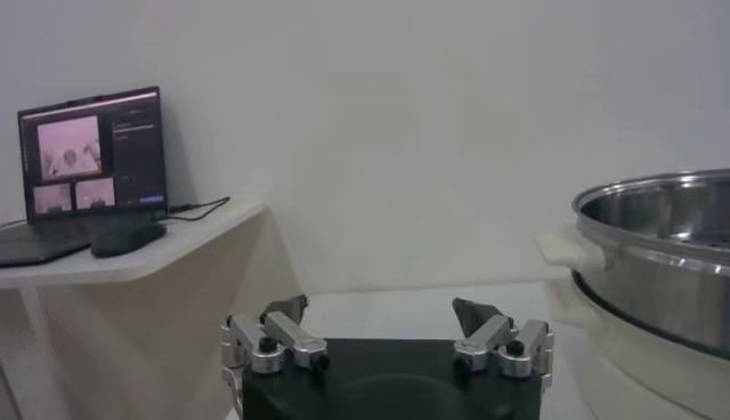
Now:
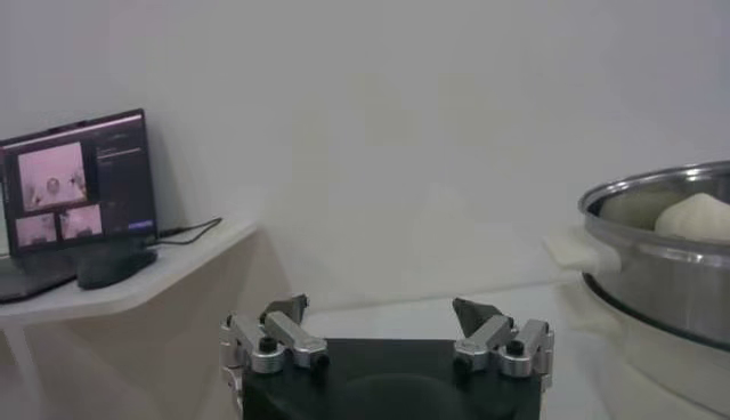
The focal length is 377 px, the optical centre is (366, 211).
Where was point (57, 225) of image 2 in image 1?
[72, 195]
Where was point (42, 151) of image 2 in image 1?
[60, 122]
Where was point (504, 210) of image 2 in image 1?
[506, 205]
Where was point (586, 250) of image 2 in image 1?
[575, 248]
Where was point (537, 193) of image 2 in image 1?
[539, 191]
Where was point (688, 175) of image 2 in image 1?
[682, 181]
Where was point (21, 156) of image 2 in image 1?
[40, 127]
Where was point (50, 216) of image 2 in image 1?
[66, 186]
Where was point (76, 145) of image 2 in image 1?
[93, 119]
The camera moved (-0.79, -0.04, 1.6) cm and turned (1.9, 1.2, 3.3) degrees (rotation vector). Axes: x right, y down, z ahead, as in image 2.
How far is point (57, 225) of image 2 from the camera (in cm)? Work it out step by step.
Match in image 1: (72, 195)
Lens distortion: small
Corrected for the turn = (72, 195) rotated by (-1.9, -1.2, -3.3) degrees = (59, 225)
Shift in x = 59 - 57 = 2 px, too small to triangulate
Estimated depth ≈ 74.0 cm
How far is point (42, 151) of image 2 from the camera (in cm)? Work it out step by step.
Match in image 1: (60, 122)
Lens distortion: small
Corrected for the turn = (60, 122) rotated by (-1.9, -1.2, -3.3) degrees = (44, 152)
Shift in x = 44 - 42 = 2 px, too small to triangulate
Estimated depth ≈ 74.5 cm
